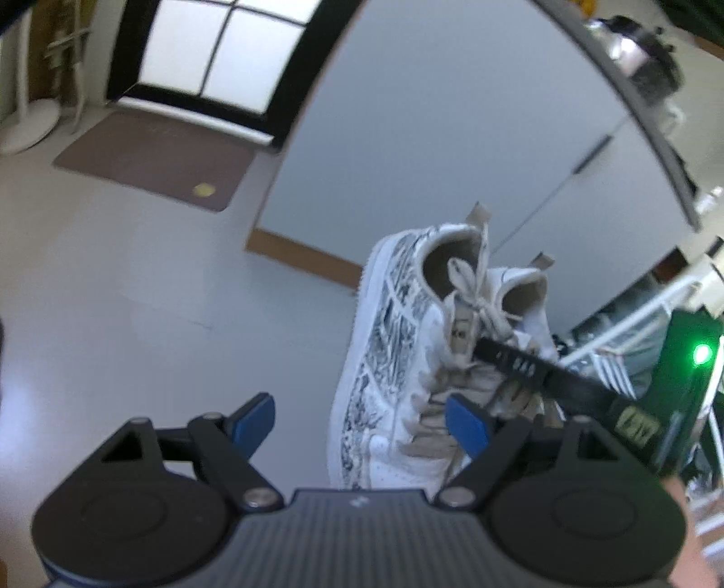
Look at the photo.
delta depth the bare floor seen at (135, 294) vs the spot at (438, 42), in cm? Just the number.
17.7
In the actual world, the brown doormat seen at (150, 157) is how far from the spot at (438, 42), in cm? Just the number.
79.1
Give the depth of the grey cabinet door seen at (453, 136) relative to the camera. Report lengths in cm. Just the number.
49.3
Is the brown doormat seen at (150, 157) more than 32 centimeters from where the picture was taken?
yes
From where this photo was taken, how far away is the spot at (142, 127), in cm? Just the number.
76.3
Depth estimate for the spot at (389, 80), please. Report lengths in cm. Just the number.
41.8
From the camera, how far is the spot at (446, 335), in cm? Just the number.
22.7
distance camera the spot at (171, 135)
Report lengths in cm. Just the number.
80.5
